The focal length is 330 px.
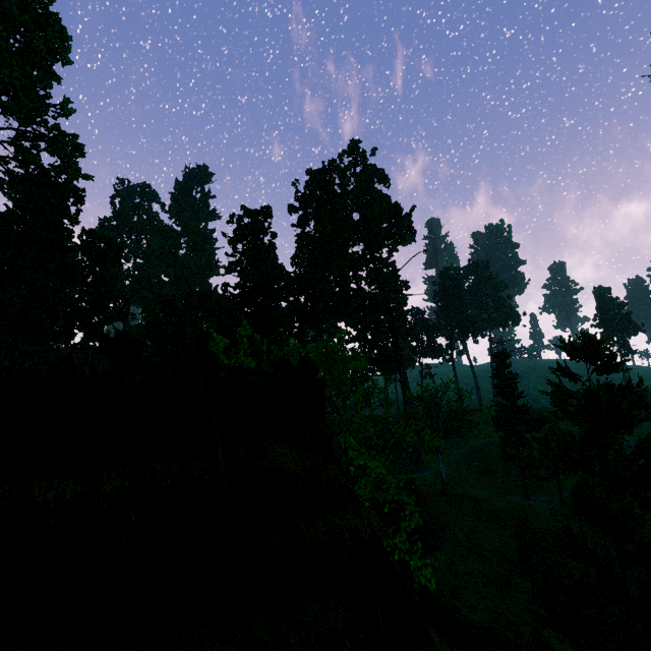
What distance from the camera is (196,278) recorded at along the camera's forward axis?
67.6m

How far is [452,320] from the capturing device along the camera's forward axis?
222 feet

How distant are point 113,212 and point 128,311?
20.4 m

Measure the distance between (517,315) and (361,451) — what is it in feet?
252

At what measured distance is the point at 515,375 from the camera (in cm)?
3878

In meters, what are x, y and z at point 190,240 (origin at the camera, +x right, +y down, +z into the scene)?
(-29.81, -18.79, 72.00)

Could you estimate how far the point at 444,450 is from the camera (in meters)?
51.4

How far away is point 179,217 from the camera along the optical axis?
74.8 metres

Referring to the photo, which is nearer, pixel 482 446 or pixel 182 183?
pixel 482 446

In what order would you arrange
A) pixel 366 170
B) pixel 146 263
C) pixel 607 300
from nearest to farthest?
pixel 366 170 < pixel 146 263 < pixel 607 300

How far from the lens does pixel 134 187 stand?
2923 inches

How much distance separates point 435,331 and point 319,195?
40770 mm

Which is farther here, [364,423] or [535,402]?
[535,402]

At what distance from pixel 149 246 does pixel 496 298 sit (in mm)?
79920

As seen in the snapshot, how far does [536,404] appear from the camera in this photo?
73.6m

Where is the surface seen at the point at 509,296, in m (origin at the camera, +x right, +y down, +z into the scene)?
(42.34, -6.69, 75.06)

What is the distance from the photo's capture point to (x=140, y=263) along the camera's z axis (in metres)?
66.8

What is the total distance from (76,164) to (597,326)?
314 feet

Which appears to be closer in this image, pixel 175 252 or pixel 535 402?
pixel 175 252

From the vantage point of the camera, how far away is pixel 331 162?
151 feet

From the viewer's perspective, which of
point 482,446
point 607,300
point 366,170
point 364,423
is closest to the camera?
point 364,423

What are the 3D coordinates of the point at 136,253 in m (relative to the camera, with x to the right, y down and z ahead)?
(-39.42, -14.98, 68.00)

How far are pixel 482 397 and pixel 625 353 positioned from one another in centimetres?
2919
